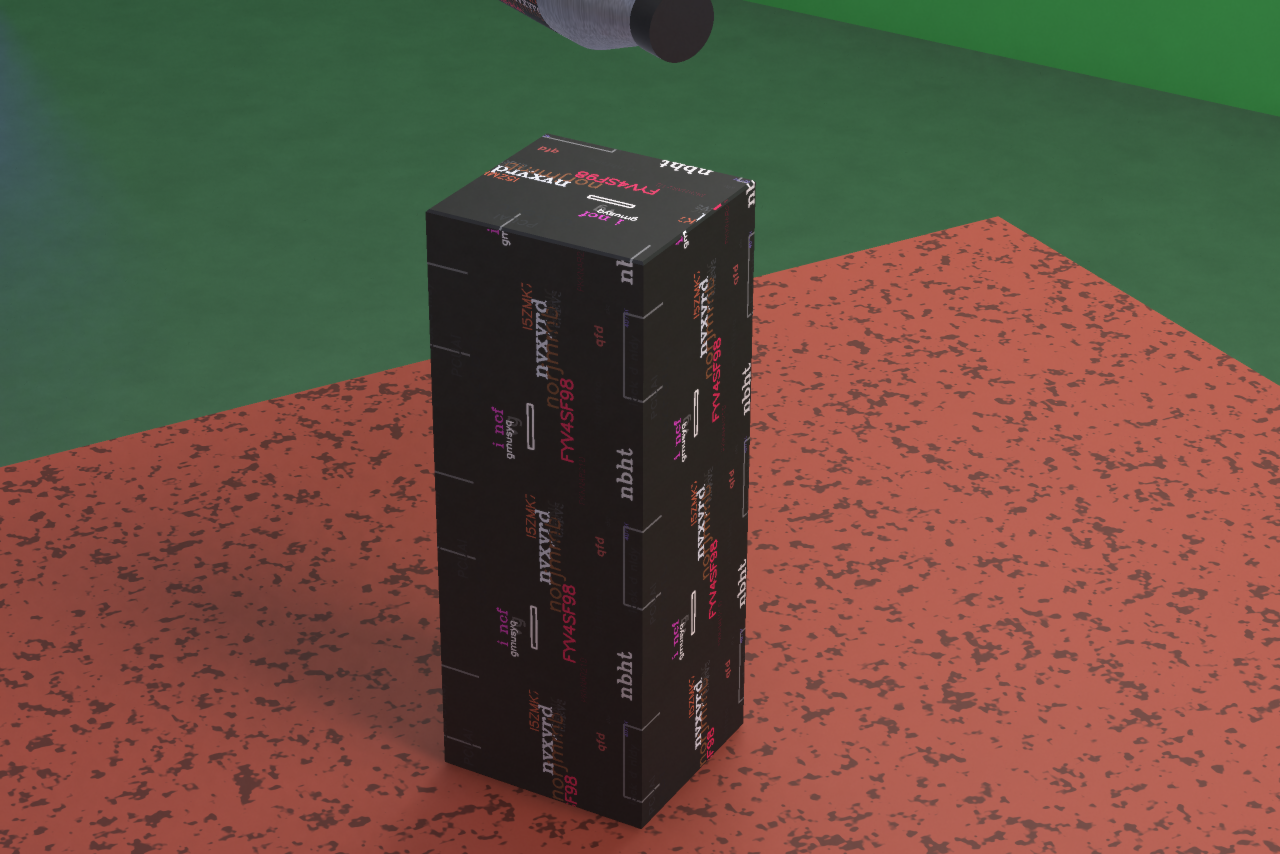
How far is the box located at [592, 470] from where the picture was taken?
a) 173.4 cm
b) 87.1 cm
c) 122.9 cm
Answer:
b
I'd like to know which is nearer the camera: the surface at [660, 430] or the surface at [312, 350].
a) the surface at [312, 350]
b) the surface at [660, 430]
Answer:
b
Determine whether the surface at [717, 559] is positioned at a distance of less than 160 cm from the camera.
a) Yes
b) No
Answer:
a
Work out how far the surface at [600, 26] is from the camera's viewpoint.
a) 112.4 cm
b) 58.5 cm
Answer:
a
How much distance separates the camera from the surface at [666, 564]?
a) 89.2 cm
b) 45.3 cm
Answer:
a
